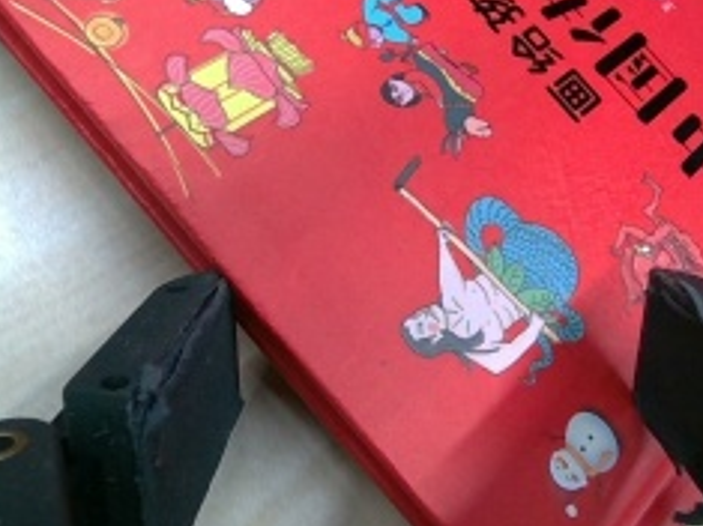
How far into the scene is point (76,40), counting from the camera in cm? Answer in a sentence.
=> The range from the camera to point (76,40) is 10.0 centimeters.
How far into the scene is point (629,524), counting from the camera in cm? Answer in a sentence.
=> The range from the camera to point (629,524) is 9.0 centimeters.
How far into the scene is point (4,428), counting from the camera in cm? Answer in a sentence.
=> The range from the camera to point (4,428) is 6.6 centimeters.
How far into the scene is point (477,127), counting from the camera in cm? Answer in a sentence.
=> The range from the camera to point (477,127) is 11.4 centimeters.
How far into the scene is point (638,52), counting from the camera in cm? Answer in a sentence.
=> The range from the camera to point (638,52) is 13.8 centimeters.
